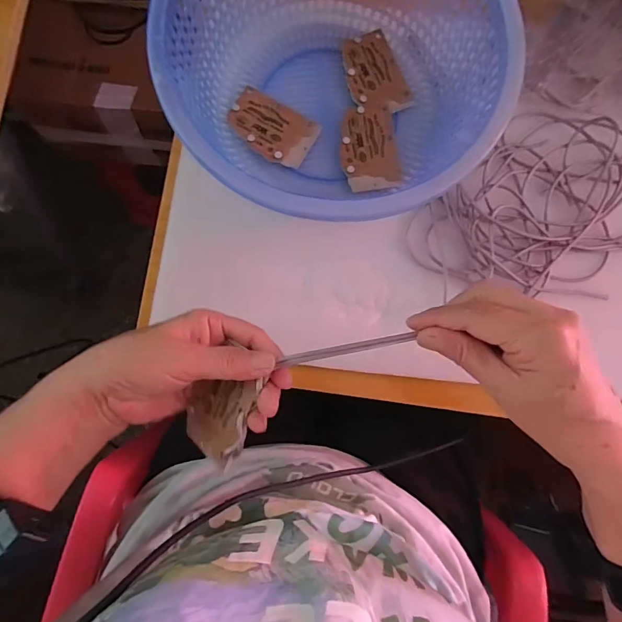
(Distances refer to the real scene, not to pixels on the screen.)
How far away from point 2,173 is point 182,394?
1.907 ft

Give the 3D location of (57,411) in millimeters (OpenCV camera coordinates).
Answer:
(-158, 62, 259)

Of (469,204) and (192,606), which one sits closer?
(192,606)

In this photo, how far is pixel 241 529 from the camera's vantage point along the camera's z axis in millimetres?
272

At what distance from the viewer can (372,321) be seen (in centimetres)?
41.9

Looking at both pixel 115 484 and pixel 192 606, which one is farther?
pixel 115 484

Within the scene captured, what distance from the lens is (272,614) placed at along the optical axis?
0.216 meters

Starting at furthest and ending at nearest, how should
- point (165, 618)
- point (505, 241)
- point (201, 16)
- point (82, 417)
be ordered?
point (505, 241)
point (201, 16)
point (82, 417)
point (165, 618)

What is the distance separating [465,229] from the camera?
418mm

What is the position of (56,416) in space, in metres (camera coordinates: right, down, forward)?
(-0.159, 0.066, 0.260)

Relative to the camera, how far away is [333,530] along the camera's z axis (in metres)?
0.309

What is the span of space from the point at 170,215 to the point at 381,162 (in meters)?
0.221

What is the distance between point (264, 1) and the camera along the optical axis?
423mm

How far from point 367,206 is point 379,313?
12.2 centimetres

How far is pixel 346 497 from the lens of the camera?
37.3cm

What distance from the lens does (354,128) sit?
42.7 centimetres

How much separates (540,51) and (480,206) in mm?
180

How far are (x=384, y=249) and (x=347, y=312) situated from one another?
0.244 feet

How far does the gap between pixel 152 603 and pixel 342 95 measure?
46.7 centimetres

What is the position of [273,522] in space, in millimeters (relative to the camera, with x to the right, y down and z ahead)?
(-25, 143, 279)

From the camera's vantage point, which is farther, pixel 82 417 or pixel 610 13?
pixel 610 13

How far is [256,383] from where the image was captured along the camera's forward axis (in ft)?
0.919

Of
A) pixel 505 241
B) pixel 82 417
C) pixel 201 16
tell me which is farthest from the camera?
pixel 505 241
